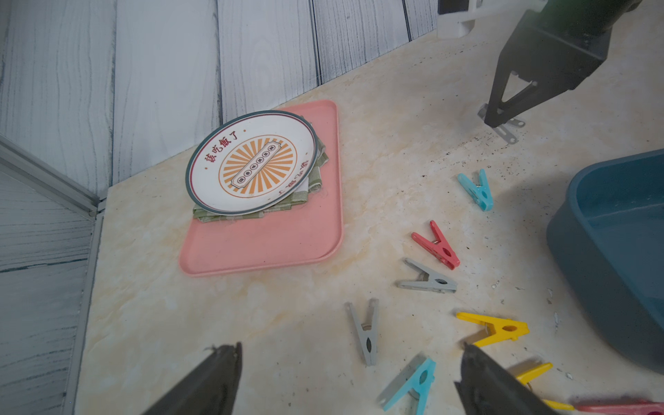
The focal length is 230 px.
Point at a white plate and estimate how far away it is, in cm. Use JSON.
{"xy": [254, 159], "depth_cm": 36.1}
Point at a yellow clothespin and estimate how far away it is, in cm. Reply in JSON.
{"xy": [506, 329], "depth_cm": 20.7}
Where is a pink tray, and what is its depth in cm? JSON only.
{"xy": [296, 237], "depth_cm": 29.5}
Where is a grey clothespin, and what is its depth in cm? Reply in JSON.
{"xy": [367, 330], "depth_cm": 21.8}
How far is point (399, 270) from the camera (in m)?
0.25
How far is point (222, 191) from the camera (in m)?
0.33
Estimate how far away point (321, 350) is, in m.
0.23
